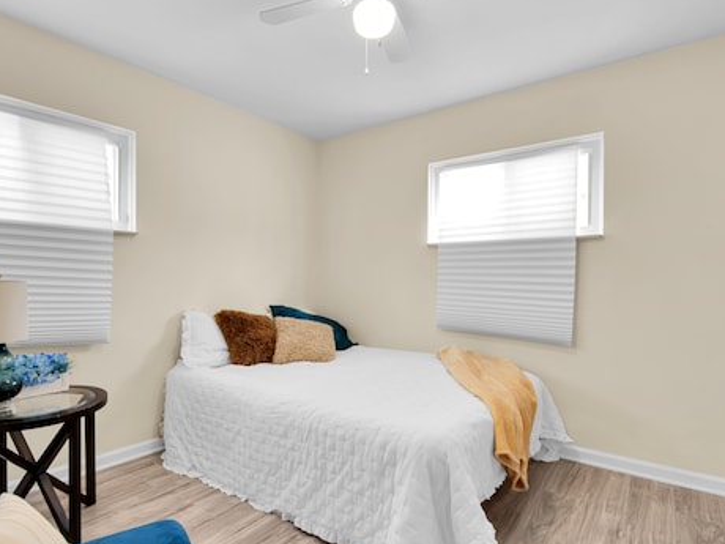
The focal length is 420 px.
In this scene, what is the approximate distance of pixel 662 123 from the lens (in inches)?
104

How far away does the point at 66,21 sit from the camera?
2222 millimetres

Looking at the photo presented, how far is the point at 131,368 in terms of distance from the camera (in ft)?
8.70

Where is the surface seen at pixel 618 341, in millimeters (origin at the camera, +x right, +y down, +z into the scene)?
(1596, 440, 2727)

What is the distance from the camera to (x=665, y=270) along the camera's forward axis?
2612mm

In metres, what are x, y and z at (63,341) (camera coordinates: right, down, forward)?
(-1.71, 0.40, 2.32)

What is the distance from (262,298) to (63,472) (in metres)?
1.78

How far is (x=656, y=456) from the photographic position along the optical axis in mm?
2594

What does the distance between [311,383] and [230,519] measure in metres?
0.78

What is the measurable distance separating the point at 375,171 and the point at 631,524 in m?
2.97

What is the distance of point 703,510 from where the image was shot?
2.26m

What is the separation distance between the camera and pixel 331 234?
4.05 m

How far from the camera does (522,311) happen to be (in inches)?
118

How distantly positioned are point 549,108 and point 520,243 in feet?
3.04

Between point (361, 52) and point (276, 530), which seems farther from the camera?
point (361, 52)

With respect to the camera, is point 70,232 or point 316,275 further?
point 316,275

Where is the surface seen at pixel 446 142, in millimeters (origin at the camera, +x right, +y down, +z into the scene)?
(654, -1013, 3419)

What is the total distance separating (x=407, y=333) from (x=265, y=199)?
1.66m

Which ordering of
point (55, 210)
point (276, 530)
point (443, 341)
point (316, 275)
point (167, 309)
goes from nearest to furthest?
point (276, 530)
point (55, 210)
point (167, 309)
point (443, 341)
point (316, 275)

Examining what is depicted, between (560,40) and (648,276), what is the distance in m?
1.48

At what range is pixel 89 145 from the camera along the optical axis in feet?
8.20

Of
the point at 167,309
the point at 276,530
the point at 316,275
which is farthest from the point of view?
the point at 316,275
